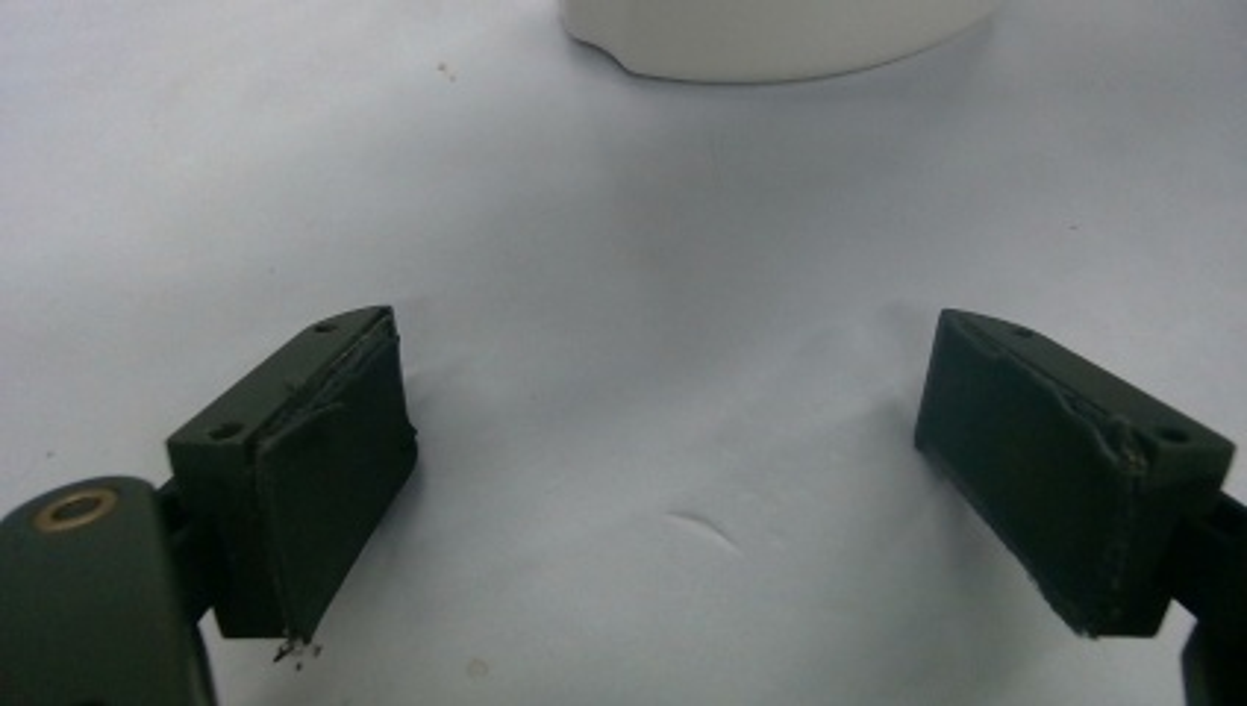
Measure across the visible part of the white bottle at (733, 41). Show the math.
Physical span ≈ 7.7 cm
Edges: (589, 41), (936, 41)
Span in pixels = 936 - 589 = 347 px
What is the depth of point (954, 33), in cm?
14.2
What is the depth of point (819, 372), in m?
0.107
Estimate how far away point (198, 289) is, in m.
0.112
